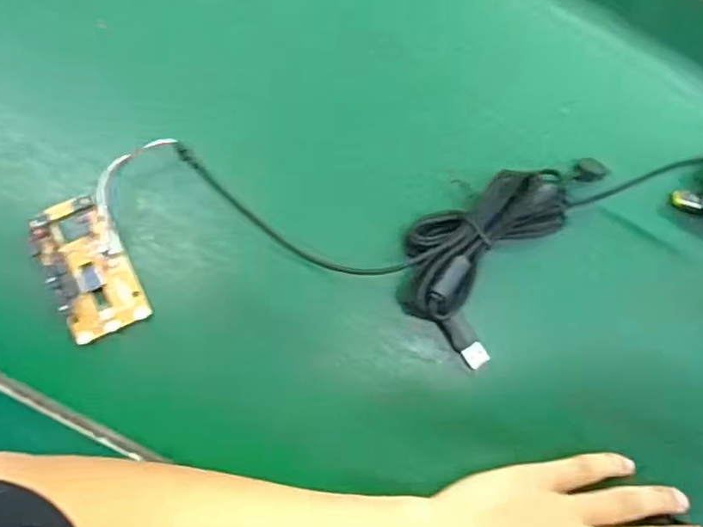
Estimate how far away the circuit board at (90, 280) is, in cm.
35.3
